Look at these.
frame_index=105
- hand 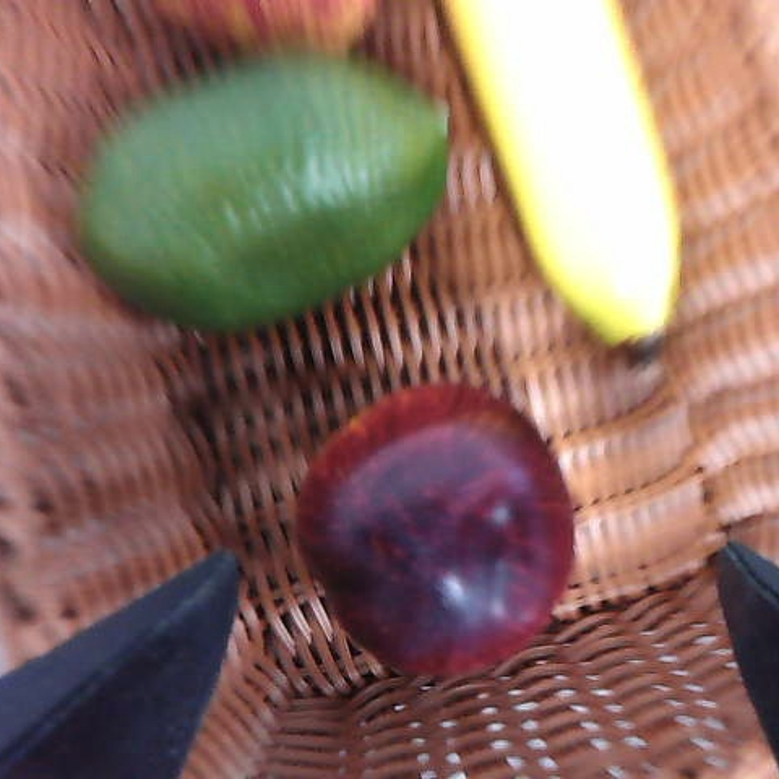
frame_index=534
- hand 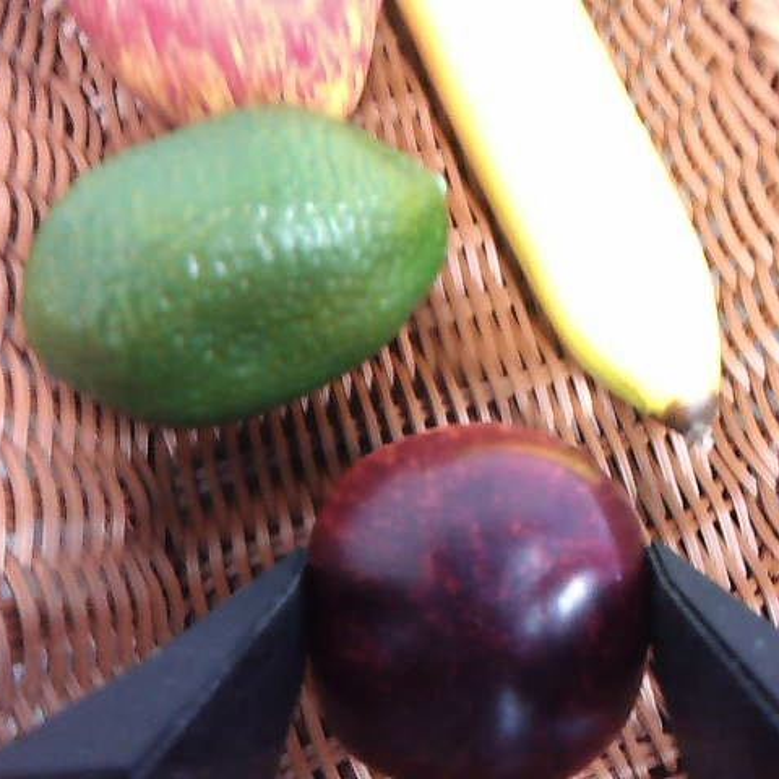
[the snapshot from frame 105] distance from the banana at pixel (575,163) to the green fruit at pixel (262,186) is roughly 7.4 centimetres
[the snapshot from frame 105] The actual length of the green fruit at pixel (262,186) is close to 8.8 centimetres.
